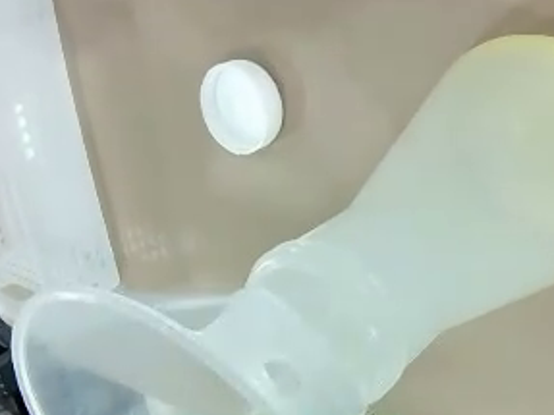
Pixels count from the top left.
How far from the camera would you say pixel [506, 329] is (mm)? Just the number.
338
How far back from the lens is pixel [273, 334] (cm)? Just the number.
13.7
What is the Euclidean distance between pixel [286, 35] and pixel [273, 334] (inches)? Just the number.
10.1
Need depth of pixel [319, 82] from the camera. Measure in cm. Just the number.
36.1
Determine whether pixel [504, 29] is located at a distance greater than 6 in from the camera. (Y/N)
Y
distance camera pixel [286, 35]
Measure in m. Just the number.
0.364
